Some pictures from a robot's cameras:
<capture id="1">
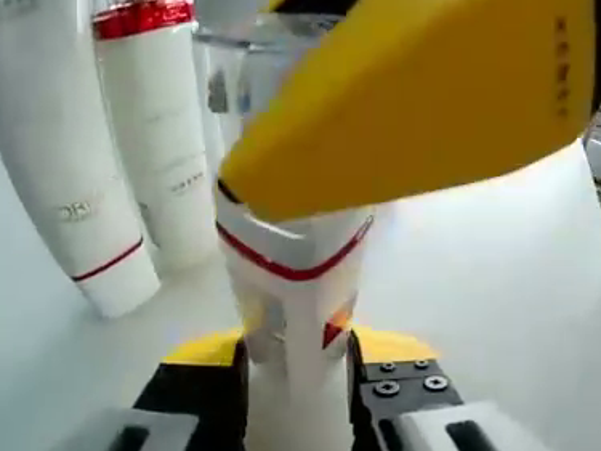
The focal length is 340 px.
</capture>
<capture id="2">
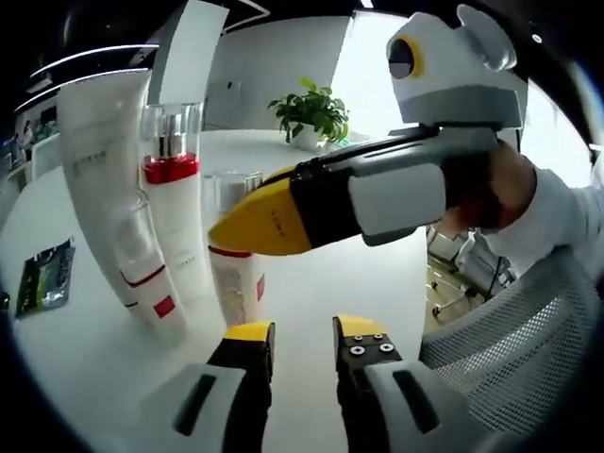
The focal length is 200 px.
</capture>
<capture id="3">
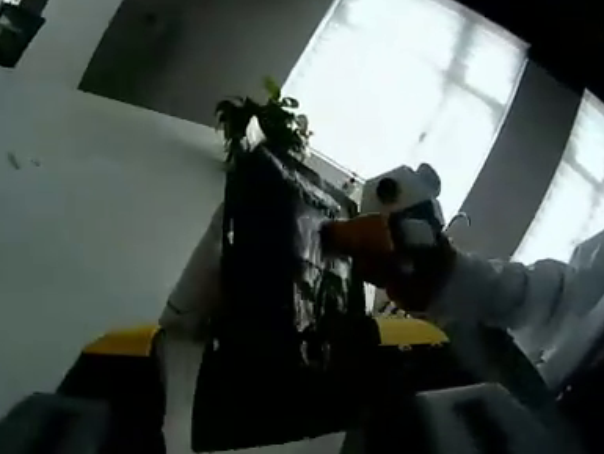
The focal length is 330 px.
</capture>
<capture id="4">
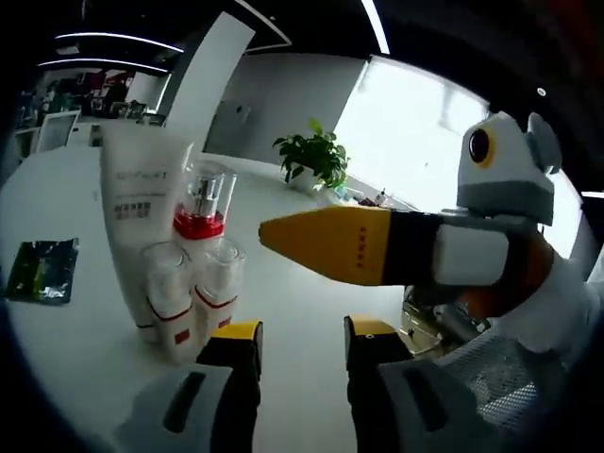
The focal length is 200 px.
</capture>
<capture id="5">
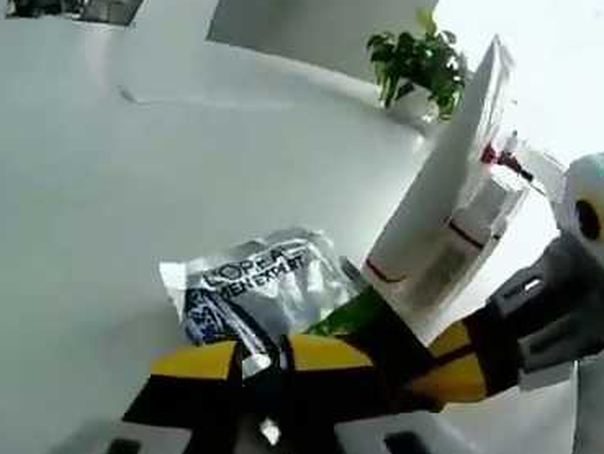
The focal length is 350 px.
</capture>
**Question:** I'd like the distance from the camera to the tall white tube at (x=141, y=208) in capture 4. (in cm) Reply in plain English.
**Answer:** About 8.5cm.

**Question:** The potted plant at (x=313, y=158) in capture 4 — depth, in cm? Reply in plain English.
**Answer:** Around 90.9cm.

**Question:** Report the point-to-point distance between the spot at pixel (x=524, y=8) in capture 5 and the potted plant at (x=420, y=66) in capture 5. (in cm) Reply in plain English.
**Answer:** About 180.8cm apart.

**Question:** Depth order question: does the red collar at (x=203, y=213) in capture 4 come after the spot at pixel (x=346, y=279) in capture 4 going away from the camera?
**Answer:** yes

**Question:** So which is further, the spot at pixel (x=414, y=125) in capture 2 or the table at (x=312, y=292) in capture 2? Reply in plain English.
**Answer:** That would be the table at (x=312, y=292) in capture 2.

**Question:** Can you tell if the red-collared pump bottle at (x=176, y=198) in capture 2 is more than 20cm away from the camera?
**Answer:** no

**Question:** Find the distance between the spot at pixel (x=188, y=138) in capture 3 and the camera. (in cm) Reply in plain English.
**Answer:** Approximately 123.5cm.

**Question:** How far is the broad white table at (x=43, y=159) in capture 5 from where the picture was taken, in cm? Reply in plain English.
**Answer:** 20.8cm.

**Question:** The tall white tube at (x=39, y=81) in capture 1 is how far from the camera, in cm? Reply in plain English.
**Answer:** I'd say 7.6cm.

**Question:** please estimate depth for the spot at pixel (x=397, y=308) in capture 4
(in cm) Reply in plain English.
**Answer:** Roughly 35.6cm.

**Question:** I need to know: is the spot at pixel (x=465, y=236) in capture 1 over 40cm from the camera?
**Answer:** no

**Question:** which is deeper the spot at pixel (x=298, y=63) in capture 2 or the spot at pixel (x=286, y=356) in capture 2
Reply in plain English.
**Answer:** The spot at pixel (x=298, y=63) in capture 2 is more distant.

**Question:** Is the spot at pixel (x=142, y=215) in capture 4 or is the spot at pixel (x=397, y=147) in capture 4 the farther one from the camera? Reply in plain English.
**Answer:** The spot at pixel (x=397, y=147) in capture 4 is the farther one.

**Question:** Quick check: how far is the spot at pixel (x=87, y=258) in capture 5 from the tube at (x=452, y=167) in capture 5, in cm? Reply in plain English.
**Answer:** ~20.8cm

